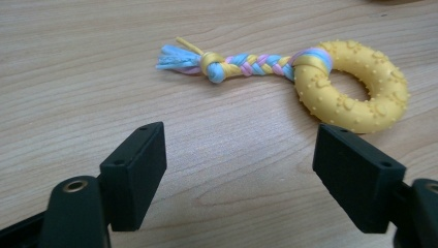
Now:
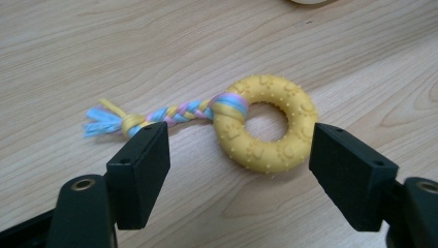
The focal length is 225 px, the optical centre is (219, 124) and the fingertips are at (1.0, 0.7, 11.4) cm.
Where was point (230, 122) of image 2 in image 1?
[319, 73]
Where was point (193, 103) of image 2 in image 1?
[273, 57]
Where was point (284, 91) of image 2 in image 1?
[372, 58]
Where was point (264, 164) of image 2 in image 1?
[354, 117]
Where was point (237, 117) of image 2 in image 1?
[324, 71]
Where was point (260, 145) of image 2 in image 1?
[350, 99]
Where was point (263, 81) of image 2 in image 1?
[351, 45]
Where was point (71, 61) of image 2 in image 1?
[147, 8]
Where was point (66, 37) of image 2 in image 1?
out of view
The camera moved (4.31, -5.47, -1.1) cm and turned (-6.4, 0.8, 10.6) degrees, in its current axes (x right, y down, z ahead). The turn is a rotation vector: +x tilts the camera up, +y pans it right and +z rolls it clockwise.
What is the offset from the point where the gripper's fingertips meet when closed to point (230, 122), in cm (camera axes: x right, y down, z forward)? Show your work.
Same point in image 1: (319, 73)
Lens distortion: small
With the camera's turn undone = (319, 73) rotated by (6.4, -0.8, -10.6) degrees = (305, 28)
Parallax in y = 28 - 122 = -94 px
Pixels from centre = 28 - 124 = -96 px
Depth = (focal length * move down - pixels from centre * move ahead) / parallax = (225 * (-5.47) - (-96) * (-1.1)) / (-94) = (-1230.75 - 105.6) / (-94) = -1336.35 / (-94) = 14.2 cm
Right of the camera = (x - centre x) * depth / focal length = (230 - 219) * 14.2 / 225 = 0.7 cm
Down from the camera = (y - centre y) * depth / focal length = (122 - 124) * 14.2 / 225 = -0.1 cm
Offset = (right, down, depth) - fingertips = (0.7, -0.1, 14.2) - (1.0, 0.7, 11.4) = (-0.3, -0.8, 2.8) cm
Between the fingers? no
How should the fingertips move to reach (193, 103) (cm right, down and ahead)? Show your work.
Same point in image 1: (273, 57)
Lens distortion: small
With the camera's turn undone = (273, 57) rotated by (6.4, -0.8, -10.6) degrees = (256, 20)
Parallax in y = 20 - 103 = -83 px
Pixels from centre = 20 - 124 = -104 px
Depth = (focal length * move down - pixels from centre * move ahead) / parallax = (225 * (-5.47) - (-104) * (-1.1)) / (-83) = (-1230.75 - 114.4) / (-83) = -1345.15 / (-83) = 16.2 cm
Right of the camera = (x - centre x) * depth / focal length = (193 - 219) * 16.2 / 225 = -1.9 cm
Down from the camera = (y - centre y) * depth / focal length = (103 - 124) * 16.2 / 225 = -1.5 cm
Offset = (right, down, depth) - fingertips = (-1.9, -1.5, 16.2) - (1.0, 0.7, 11.4) = (-2.9, -2.2, 4.8) cm
Between the fingers? no
